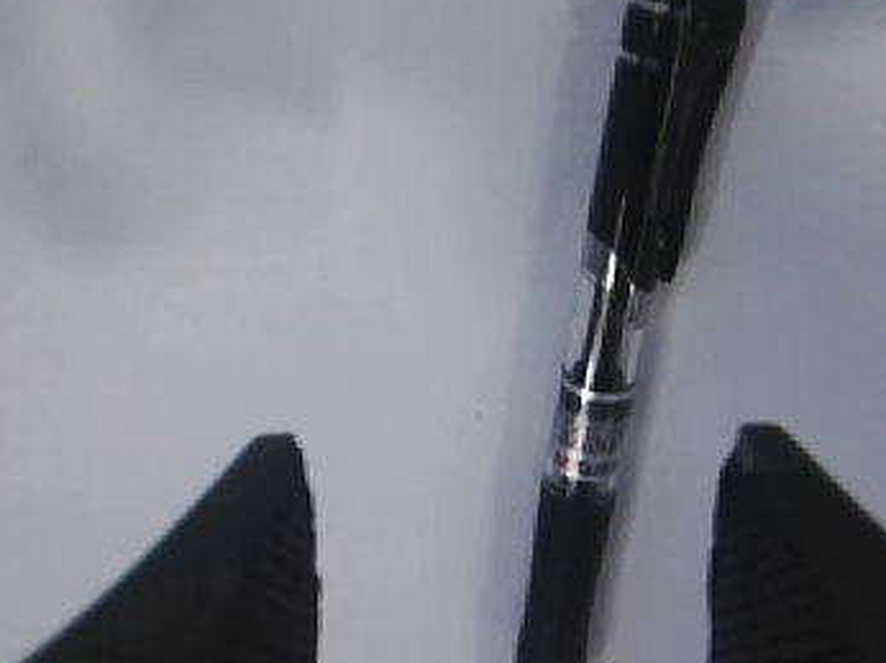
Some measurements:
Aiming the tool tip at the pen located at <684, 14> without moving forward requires 0.025 m right and 0.027 m up.
